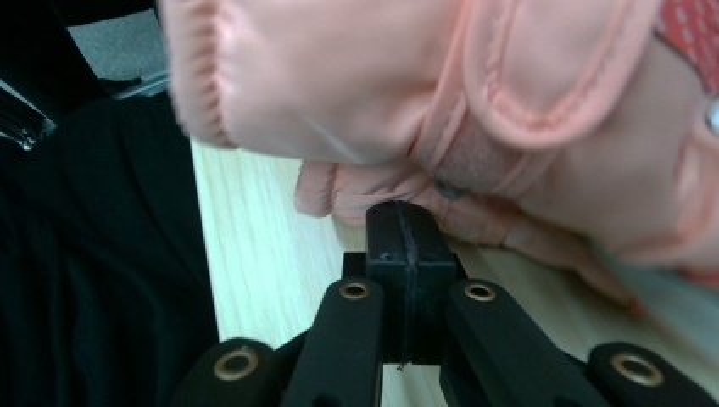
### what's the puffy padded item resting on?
a pale wood-grain surface

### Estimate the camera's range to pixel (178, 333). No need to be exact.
about 23 centimeters

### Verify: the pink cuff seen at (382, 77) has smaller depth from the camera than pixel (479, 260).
yes

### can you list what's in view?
pink padded item, light wooden surface, dark fabric, black gripper

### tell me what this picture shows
a black gripper is reaching toward a puffy pink padded item with stitched edges on a light wooden surface, with dark fabric off to the left.

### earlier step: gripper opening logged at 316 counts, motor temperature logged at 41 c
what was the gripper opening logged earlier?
316 counts

